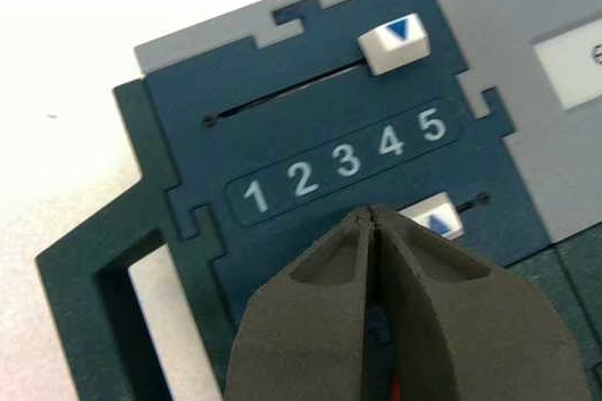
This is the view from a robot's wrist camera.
The real width of the top slider at pixel 395,44 is roughly 2.0 cm.
A string stretched from the numbers at pixel 344,161 to the bottom slider at pixel 441,219 would measure 3.4 cm.
The top slider at pixel 395,44 lies at roughly 14.7 cm from the camera.
